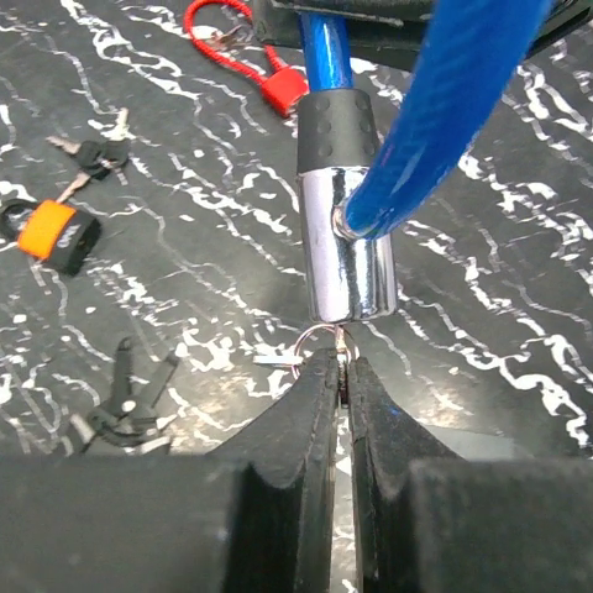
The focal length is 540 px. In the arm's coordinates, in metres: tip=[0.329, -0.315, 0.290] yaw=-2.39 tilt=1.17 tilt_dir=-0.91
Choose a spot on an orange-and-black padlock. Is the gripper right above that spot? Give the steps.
Orange-and-black padlock: at (57, 231)
Spot straight below the gripper: (275, 424)
Gap right in the picture ≈ -0.165 m
Gap up in the picture ≈ 0.134 m
Picture right, in the arm's axes = (cos(yaw), sin(yaw)) = (cos(-2.39), sin(-2.39)) = (-0.731, -0.683)
Picture up, in the arm's axes = (-sin(yaw), cos(yaw)) = (0.683, -0.731)
Move = gap right × picture right + gap up × picture up = -0.165 × (-0.731, -0.683) + 0.134 × (0.683, -0.731) = (0.212, 0.015) m
New position = tip + move = (0.329, -0.315) + (0.212, 0.015) = (0.541, -0.300) m
Length of the move = √(0.212² + 0.015²) = 0.213 m
Lined up (within 0.02 m)? 0.213 ≥ 0.02, so no
